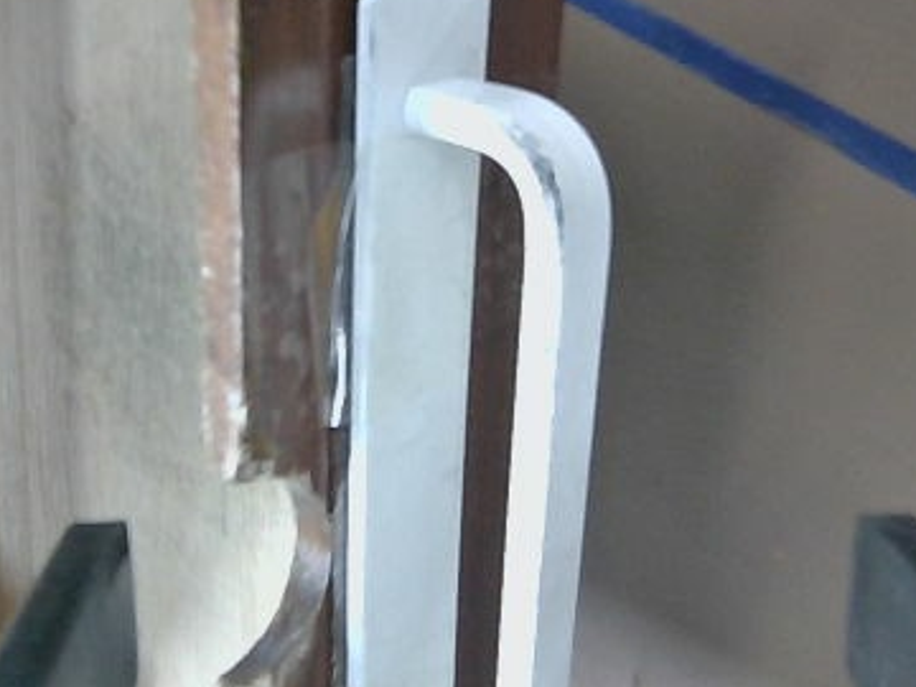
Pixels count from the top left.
(1) How far ahead along the tool axis is the long white bar handle seen at (428, 113) from the TCP?
Solution: 2.4 centimetres
(2) I'm trying to aim at the long white bar handle seen at (428, 113) — tell me the sideways and up/down shift.
Solution: 0.8 centimetres left and 5.4 centimetres up
